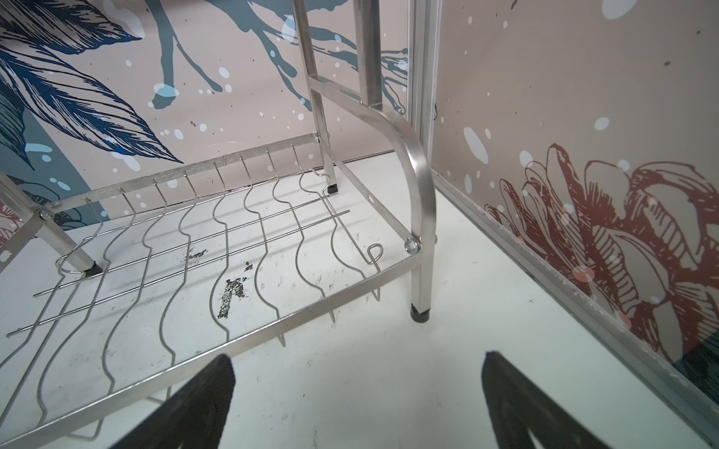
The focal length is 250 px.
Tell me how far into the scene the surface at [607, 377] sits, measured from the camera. 175mm
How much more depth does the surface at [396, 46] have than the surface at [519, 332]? 225mm
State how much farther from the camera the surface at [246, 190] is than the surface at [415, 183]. 273mm
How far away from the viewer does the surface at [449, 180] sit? 471mm
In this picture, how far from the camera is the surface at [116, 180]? 412mm
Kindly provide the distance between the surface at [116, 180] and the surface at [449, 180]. 568mm
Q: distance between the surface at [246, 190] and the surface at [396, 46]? 343mm
